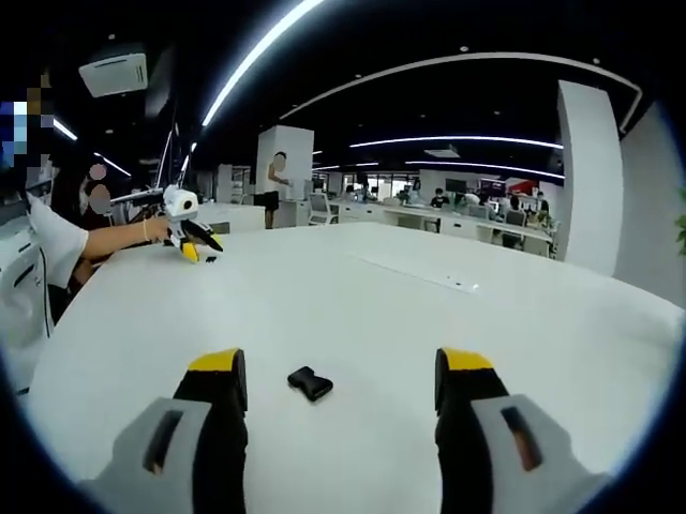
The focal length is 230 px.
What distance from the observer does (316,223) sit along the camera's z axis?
3668mm

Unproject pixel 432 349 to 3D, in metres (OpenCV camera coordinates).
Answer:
(0.088, 0.092, 0.196)

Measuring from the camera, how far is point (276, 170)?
4936mm

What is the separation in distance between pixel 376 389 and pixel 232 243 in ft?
1.882

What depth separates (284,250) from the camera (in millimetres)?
546

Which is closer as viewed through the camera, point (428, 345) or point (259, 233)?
point (428, 345)

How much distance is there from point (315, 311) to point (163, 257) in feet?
1.414

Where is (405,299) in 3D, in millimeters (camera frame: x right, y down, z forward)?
(90, 62, 309)

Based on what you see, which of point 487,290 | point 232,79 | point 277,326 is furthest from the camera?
point 232,79

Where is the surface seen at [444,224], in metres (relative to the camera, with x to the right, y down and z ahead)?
(1.134, -0.345, 2.323)

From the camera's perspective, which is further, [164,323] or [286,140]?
[286,140]

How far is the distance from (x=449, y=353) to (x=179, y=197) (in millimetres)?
542

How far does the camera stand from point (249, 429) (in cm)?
10.1

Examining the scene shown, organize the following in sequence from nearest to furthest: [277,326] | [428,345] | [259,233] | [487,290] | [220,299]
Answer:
[428,345] → [277,326] → [220,299] → [487,290] → [259,233]

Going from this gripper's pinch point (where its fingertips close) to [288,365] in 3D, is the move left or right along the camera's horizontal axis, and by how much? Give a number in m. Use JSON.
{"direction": "left", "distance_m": 0.055}

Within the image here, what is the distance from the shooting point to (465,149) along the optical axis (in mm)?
4235

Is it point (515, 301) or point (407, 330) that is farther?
point (515, 301)

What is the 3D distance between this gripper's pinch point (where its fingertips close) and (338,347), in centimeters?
7.9

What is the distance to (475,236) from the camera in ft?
6.905

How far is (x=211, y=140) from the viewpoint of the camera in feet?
15.501

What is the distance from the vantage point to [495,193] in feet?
12.855

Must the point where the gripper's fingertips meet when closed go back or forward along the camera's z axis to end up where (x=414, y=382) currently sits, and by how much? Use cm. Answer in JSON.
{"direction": "forward", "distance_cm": 2.6}

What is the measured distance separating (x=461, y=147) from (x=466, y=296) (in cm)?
536.0

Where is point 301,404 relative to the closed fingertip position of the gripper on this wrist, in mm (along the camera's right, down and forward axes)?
(-39, 47, 3)

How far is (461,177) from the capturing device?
4516 mm

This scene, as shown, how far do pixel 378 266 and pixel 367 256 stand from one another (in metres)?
0.072

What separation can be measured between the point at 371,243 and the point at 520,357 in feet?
1.807
